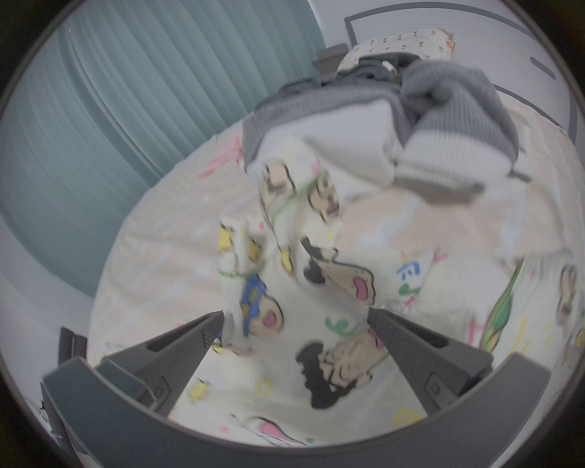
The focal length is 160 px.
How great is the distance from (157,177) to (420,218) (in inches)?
52.83

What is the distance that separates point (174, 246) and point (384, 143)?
0.257 meters

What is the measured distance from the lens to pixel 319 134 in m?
0.110

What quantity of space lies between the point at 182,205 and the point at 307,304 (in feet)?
0.948

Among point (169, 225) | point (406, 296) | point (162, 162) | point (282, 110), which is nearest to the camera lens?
point (406, 296)

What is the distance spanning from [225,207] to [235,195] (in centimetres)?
2.0

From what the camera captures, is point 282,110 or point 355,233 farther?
point 282,110

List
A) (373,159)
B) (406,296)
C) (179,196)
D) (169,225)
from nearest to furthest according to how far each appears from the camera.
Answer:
(406,296)
(373,159)
(169,225)
(179,196)

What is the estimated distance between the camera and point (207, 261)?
0.468ft

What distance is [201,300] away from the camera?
119mm

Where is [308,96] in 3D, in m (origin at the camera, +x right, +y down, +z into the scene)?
(0.016, -0.138, 0.126)

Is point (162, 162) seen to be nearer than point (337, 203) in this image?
No

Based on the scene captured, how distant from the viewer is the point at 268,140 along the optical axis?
0.455 ft

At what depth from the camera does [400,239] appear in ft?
0.291

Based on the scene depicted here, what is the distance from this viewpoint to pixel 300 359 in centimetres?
7.5

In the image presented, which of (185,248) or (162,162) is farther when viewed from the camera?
(162,162)

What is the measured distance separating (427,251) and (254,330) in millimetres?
118

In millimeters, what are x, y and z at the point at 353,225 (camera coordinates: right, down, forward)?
(44, -6, 107)

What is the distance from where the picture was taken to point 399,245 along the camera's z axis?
86 millimetres

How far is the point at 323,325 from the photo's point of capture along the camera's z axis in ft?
0.272

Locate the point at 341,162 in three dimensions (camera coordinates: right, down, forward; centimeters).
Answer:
(3.7, -5.4, 10.9)

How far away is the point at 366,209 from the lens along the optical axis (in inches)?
4.32

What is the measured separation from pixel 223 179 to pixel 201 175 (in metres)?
0.128
